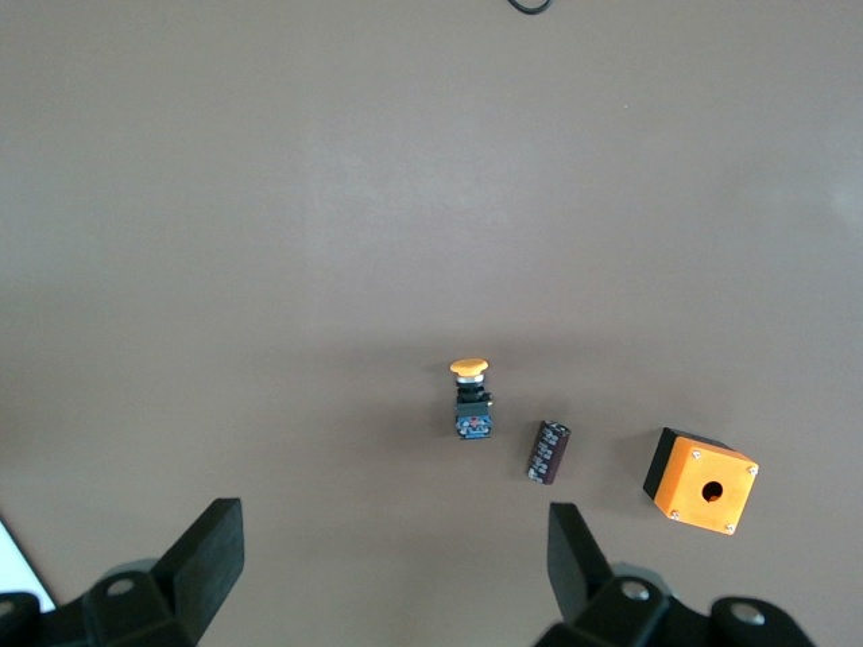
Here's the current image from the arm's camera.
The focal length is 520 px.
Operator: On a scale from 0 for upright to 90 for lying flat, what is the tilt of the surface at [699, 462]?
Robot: 88 degrees
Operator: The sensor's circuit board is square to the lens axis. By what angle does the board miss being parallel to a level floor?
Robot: 7 degrees
